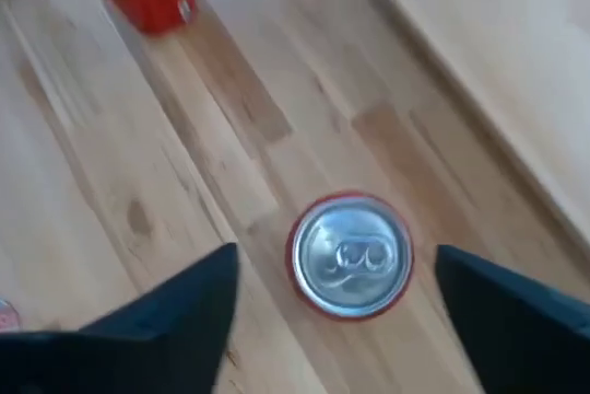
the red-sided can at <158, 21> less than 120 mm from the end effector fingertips no
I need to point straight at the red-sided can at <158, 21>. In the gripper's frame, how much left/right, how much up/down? 144 mm left, then 92 mm up
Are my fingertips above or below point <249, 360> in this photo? above
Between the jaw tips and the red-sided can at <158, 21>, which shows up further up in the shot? the red-sided can at <158, 21>
